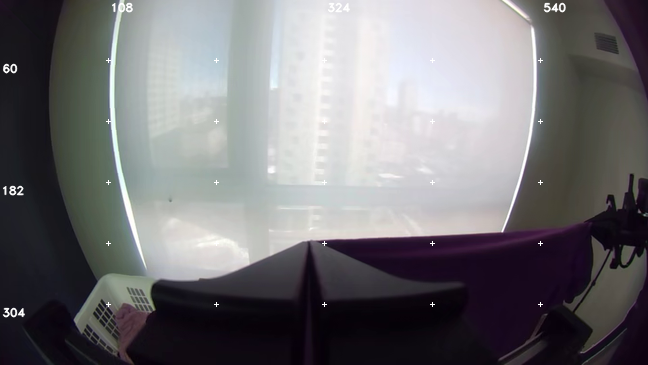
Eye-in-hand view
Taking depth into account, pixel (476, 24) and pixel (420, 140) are 59.1 cm apart.
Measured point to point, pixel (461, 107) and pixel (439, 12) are 37.9 cm apart.
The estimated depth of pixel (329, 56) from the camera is 64.1 cm.
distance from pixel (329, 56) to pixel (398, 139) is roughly 36.4 cm
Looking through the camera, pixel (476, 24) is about 57.6 cm away.
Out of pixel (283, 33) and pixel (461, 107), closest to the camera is pixel (283, 33).
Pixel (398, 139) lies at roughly 75.6 cm from the camera.
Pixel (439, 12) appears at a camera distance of 56.9 cm.
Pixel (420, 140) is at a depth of 76.0 cm.
